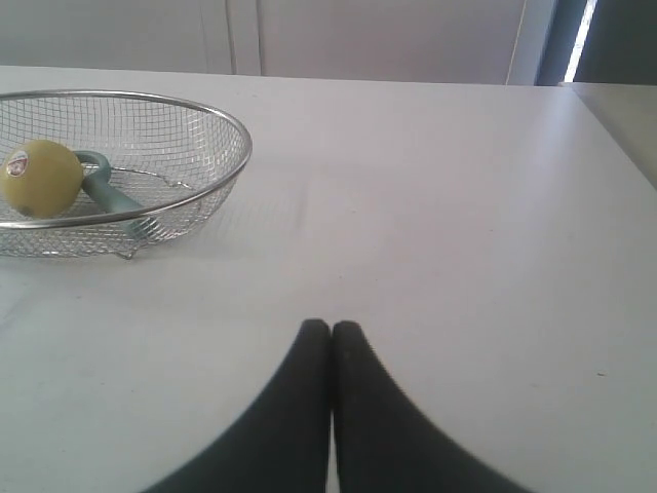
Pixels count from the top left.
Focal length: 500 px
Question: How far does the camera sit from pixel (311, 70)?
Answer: 1007 millimeters

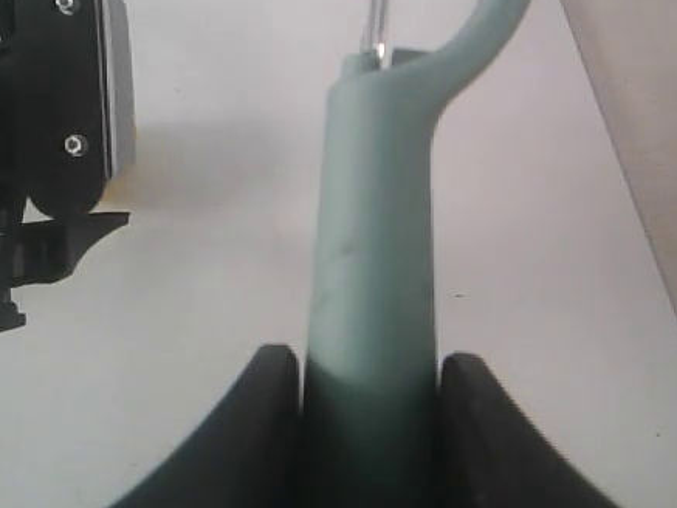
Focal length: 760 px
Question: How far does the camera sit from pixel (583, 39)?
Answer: 540 millimeters

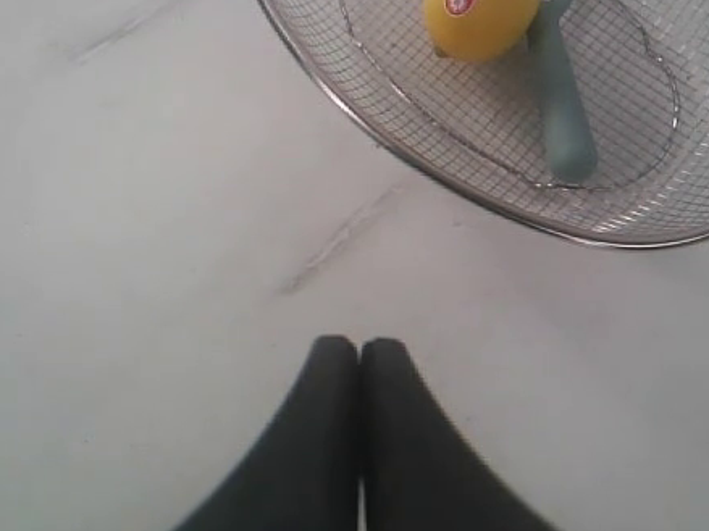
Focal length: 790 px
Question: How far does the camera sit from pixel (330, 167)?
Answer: 426 millimeters

